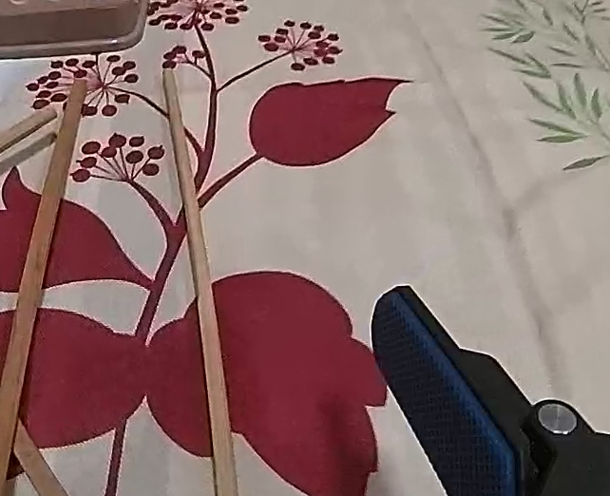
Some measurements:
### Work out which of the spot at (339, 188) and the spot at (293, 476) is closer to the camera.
The spot at (293, 476).

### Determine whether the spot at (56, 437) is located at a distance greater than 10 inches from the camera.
no

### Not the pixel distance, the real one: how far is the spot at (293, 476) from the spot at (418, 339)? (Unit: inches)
2.6 inches

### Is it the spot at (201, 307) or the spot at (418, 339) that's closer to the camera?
The spot at (418, 339) is closest.

